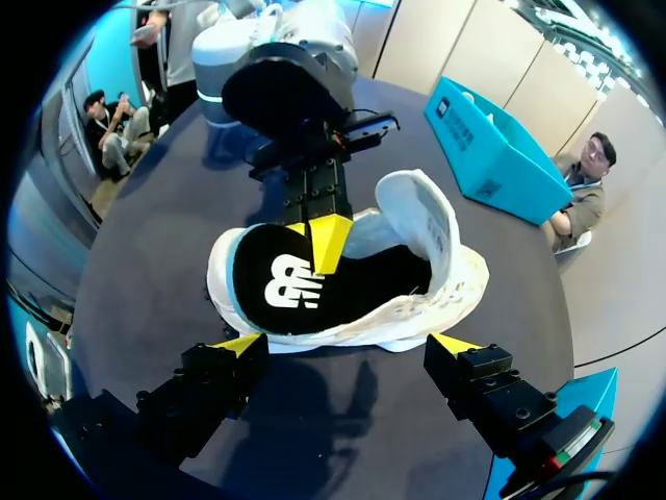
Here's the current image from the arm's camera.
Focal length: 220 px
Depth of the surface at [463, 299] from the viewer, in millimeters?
Roughly 193 mm.
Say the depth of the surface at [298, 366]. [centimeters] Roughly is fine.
Estimated at 19 cm.
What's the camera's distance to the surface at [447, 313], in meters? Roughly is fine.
The depth is 0.19 m.
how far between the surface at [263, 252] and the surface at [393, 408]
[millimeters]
About 198 mm, straight-line.
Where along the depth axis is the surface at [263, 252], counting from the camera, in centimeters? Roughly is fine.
I'd say 12 cm.
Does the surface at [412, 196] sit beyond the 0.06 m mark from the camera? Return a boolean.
true
